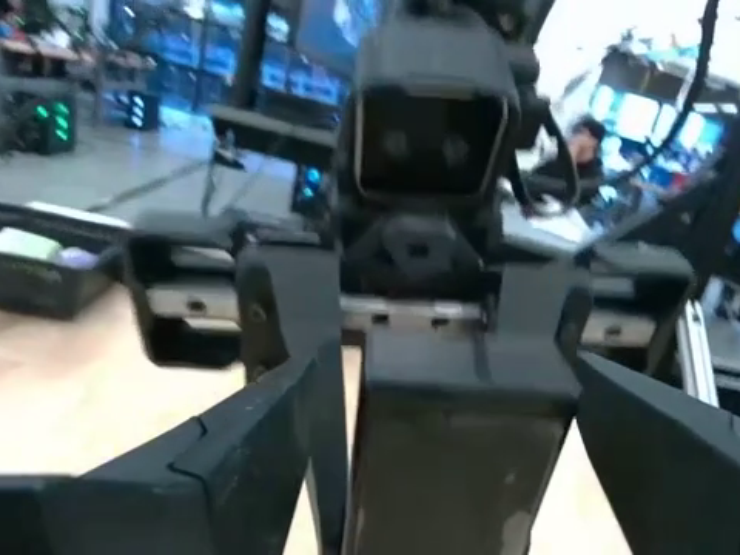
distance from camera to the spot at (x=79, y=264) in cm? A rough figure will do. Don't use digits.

thirty-nine centimetres

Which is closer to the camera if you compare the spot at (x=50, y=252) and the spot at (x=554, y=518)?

the spot at (x=554, y=518)

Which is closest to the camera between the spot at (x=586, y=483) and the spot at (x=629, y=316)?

the spot at (x=629, y=316)

